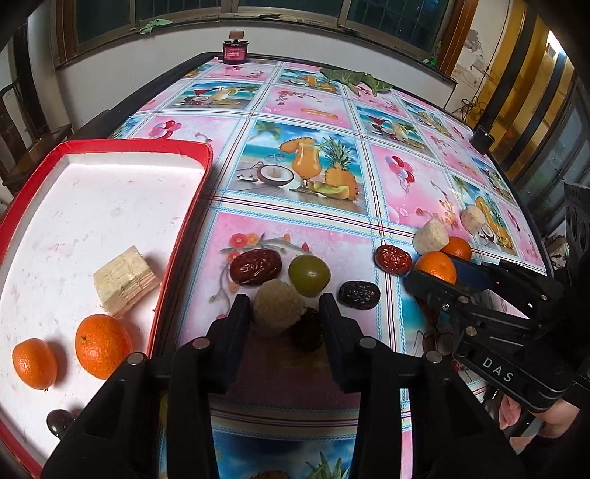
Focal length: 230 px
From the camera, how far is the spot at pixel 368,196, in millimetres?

204mm

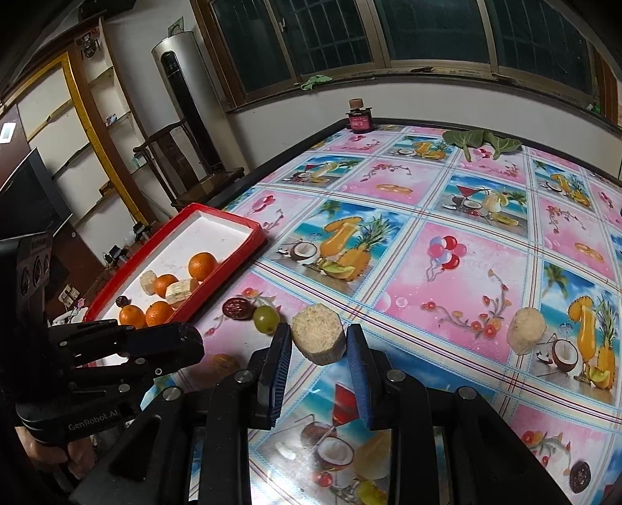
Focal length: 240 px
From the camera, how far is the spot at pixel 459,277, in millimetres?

191mm

